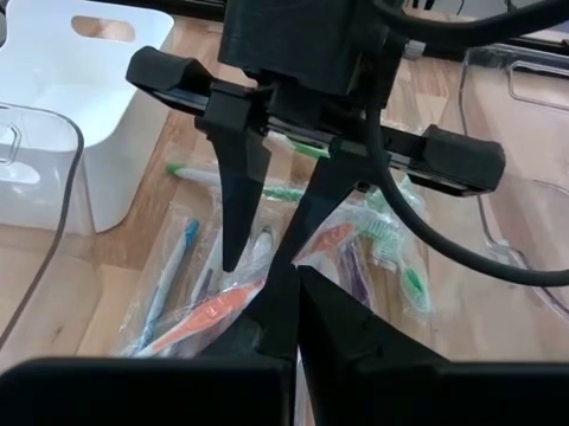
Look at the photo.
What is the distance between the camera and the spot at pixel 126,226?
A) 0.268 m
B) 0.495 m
A) 0.268 m
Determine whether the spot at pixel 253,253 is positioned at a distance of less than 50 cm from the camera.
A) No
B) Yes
B) Yes
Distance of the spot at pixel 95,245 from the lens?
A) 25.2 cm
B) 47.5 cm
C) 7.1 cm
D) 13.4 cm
A) 25.2 cm
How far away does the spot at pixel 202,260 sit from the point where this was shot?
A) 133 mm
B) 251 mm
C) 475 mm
B) 251 mm
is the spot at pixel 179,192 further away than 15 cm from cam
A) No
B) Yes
B) Yes
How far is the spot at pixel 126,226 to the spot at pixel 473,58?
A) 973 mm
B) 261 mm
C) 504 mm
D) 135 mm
C) 504 mm
